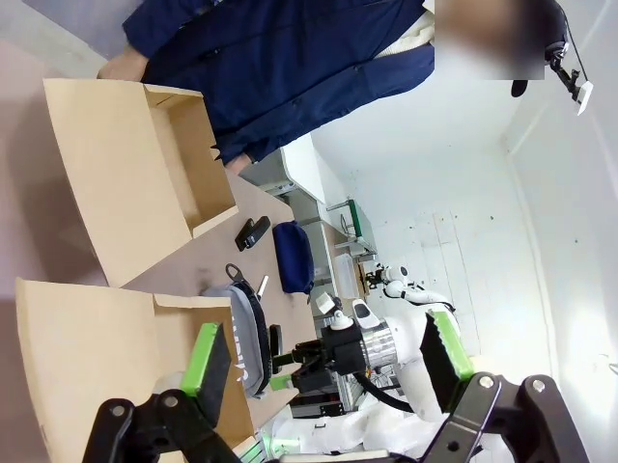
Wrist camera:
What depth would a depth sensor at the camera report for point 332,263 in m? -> 2.18
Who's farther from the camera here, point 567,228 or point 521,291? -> point 521,291
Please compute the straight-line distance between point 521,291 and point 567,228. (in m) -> 0.98
